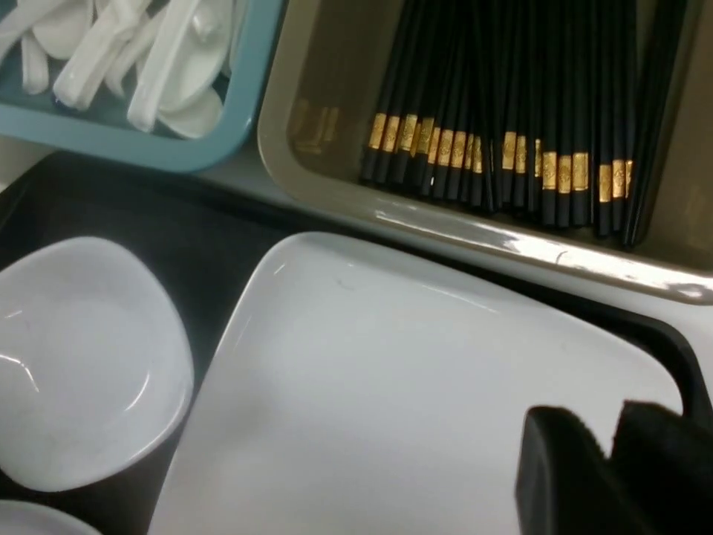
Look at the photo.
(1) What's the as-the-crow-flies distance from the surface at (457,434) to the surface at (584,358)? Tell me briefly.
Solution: approx 8cm
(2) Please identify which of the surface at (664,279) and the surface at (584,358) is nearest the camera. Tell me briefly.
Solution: The closer one is the surface at (664,279).
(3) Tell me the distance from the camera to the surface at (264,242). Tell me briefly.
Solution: Maybe 38cm.
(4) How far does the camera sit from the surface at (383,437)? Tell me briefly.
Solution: It's 36cm away.
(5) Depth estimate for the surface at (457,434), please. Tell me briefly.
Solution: I'd say 36cm.
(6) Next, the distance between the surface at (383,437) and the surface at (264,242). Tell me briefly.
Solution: It's about 13cm.
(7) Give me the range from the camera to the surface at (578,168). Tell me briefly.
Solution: That's 35cm.
